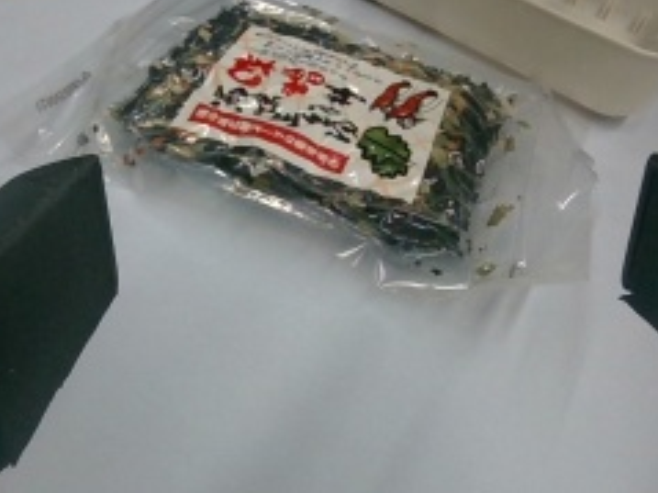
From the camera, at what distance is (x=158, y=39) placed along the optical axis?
0.316m

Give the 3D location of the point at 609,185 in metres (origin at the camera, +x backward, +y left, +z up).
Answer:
(-0.320, -0.152, 0.033)

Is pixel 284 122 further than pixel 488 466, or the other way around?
pixel 284 122

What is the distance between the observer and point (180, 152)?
0.265 meters

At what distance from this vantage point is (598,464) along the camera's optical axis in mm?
220

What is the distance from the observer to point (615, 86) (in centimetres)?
33.1

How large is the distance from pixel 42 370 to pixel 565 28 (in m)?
0.328

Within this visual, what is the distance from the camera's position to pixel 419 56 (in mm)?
347

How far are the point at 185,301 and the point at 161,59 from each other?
0.459ft

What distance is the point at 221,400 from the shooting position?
21.4cm

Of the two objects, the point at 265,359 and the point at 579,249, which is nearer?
the point at 265,359

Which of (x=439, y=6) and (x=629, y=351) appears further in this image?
(x=439, y=6)

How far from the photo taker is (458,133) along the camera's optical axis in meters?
0.305

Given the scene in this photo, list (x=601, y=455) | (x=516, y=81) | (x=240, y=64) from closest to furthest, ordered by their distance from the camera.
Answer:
(x=601, y=455) → (x=240, y=64) → (x=516, y=81)

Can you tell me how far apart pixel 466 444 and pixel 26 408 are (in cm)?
17.7

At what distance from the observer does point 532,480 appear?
0.213 metres

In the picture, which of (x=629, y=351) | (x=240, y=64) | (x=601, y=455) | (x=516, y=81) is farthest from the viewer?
(x=516, y=81)

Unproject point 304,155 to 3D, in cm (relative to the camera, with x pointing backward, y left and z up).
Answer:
(-27.2, 1.1, 4.2)

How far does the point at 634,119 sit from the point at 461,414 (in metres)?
0.240

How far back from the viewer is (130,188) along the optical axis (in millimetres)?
267

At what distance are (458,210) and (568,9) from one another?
0.841ft

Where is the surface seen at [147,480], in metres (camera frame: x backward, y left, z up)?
(-0.194, 0.058, -0.074)
